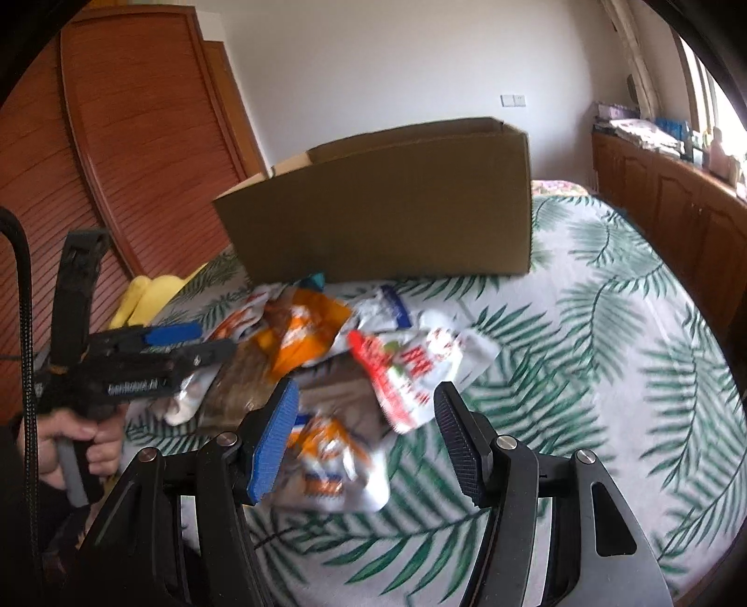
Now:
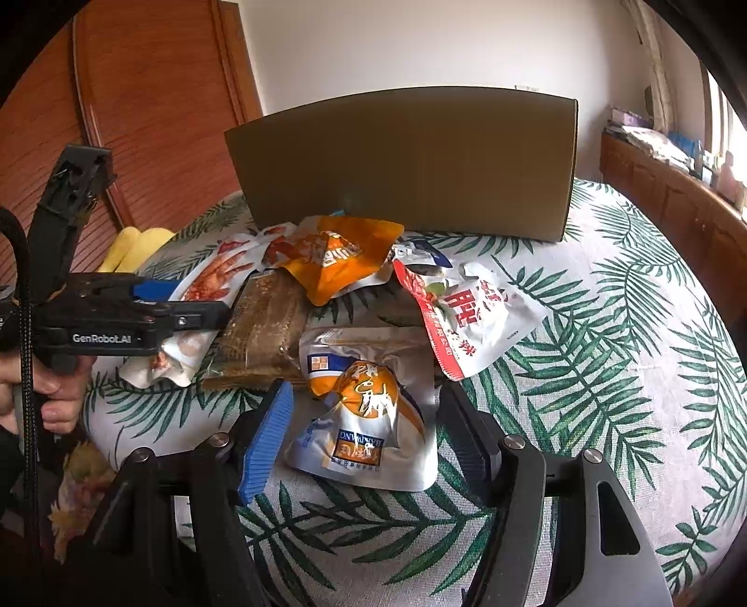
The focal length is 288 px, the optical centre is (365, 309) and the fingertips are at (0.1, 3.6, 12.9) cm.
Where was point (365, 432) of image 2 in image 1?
[325, 472]
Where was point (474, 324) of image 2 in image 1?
[428, 374]
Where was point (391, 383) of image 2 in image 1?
[343, 430]
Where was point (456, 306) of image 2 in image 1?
[410, 362]
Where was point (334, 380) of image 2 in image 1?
[298, 434]
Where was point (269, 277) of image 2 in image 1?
[246, 344]
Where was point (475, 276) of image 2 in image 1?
[428, 330]
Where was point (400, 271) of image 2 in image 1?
[356, 340]
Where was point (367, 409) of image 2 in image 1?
[323, 453]
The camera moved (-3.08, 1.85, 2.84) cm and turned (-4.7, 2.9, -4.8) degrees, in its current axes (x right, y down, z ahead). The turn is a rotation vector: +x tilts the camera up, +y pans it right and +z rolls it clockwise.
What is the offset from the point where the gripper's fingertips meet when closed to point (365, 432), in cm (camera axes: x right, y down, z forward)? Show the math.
In image 1: (325, 472)
Lens distortion: too large to triangulate
Depth by eye ≈ 10.5 cm
Right of the camera ≈ 0.0 cm
Down from the camera ≈ 4.8 cm
Offset = (right, down, depth) - fingertips = (0.0, 4.8, 10.5) - (0.1, 3.6, 12.9) = (-0.1, 1.2, -2.4) cm
Between the fingers? maybe
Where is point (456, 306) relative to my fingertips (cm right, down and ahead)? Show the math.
In image 1: (410, 362)
Lens distortion: small
Without the rotation = (410, 362) rotated by (4.7, -2.9, 4.8) degrees = (391, 341)
Disparity in x = 391 - 456 = -65 px
Pixels from centre = 391 - 365 = 26 px
Depth = (focal length × move right - pixels from centre × move ahead) / disparity = (288 × (-3.08) - 26 × 2.84) / (-65) = (-887.04 - 73.84) / (-65) = -960.88 / (-65) = 14.8 cm
Right of the camera ≈ 4.9 cm
Down from the camera ≈ -0.2 cm
Offset = (right, down, depth) - fingertips = (4.9, -0.2, 14.8) - (0.1, 3.6, 12.9) = (4.8, -3.8, 1.9) cm
Between the fingers? no
